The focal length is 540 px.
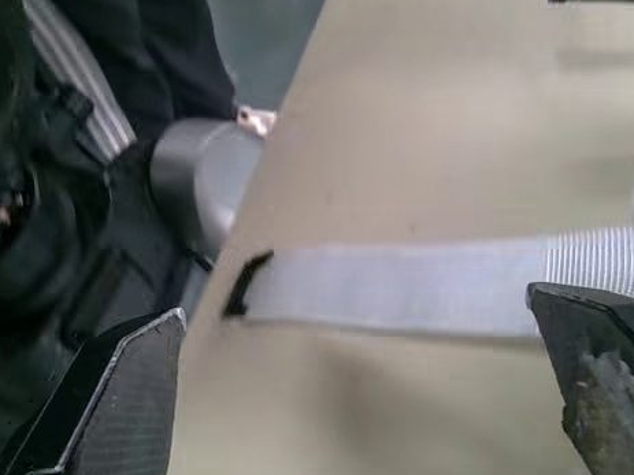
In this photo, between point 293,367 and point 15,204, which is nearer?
point 293,367

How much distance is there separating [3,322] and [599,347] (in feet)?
0.87

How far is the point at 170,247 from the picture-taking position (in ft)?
1.13

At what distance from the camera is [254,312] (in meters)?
0.17

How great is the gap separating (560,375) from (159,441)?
6.8 cm

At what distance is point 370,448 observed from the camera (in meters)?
0.14

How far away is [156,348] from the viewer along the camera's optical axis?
90 millimetres

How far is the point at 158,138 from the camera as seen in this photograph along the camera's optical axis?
1.242 ft

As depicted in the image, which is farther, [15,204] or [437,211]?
[15,204]

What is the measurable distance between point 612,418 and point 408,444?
7.0 cm

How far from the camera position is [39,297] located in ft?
0.85

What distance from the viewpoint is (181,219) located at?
1.127 feet

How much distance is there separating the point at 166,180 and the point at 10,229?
113mm

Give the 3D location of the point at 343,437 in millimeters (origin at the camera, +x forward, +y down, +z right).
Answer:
(141, 54, 7)

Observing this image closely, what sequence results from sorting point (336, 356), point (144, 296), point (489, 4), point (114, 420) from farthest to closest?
point (144, 296)
point (489, 4)
point (336, 356)
point (114, 420)

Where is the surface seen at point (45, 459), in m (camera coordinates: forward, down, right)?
(0.059, 0.025, -0.031)

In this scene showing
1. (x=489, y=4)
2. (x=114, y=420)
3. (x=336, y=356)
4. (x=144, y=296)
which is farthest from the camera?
(x=144, y=296)

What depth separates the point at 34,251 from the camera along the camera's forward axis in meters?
0.26

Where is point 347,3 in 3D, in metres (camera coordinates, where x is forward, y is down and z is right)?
(0.253, -0.108, 0.014)

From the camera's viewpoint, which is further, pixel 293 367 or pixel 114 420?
pixel 293 367

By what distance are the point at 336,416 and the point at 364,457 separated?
14mm

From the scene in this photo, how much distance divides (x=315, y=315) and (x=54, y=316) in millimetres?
168

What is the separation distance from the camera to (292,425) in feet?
0.48
